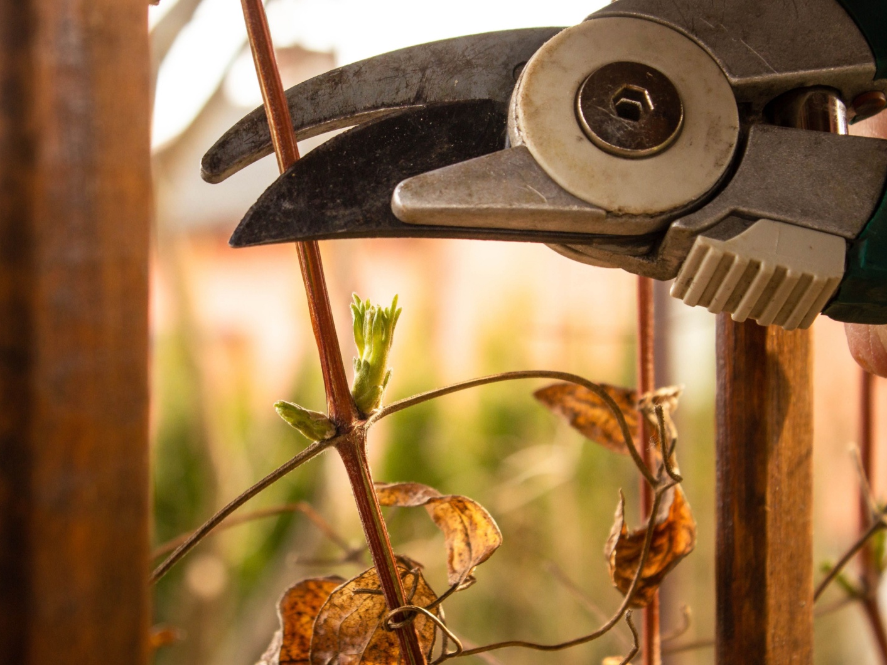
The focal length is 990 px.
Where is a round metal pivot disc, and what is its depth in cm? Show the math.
Pixel: (607, 162)
Opposite edges: (517, 83), (732, 150)
Span in the image = √((732 - 517)² + (150 - 83)²) = 225 px
Physical span ≈ 2.8 cm
Depth = focal length · physical span / span in the image = 990 · 2.8 / 225 = 12.3 cm
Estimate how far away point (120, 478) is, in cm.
8.5
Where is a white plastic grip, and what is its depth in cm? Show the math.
Pixel: (763, 273)
Opposite edges: (675, 279), (843, 267)
Span in the image = √((843 - 675)² + (279 - 267)²) = 168 px
Physical span ≈ 2.1 cm
Depth = focal length · physical span / span in the image = 990 · 2.1 / 168 = 12.4 cm
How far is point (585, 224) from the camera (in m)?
0.12
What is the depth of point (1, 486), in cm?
8.5
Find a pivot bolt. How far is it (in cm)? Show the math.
Pixel: (629, 110)
Opposite edges: (577, 91), (681, 127)
Span in the image = √((681 - 577)² + (127 - 91)²) = 110 px
Physical span ≈ 1.4 cm
Depth = focal length · physical span / span in the image = 990 · 1.4 / 110 = 12.6 cm
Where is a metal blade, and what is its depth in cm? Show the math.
Pixel: (373, 176)
Opposite edges: (247, 212), (657, 236)
Span in the image = √((657 - 247)² + (236 - 212)²) = 411 px
Physical span ≈ 5.0 cm
Depth = focal length · physical span / span in the image = 990 · 5.0 / 411 = 12.0 cm
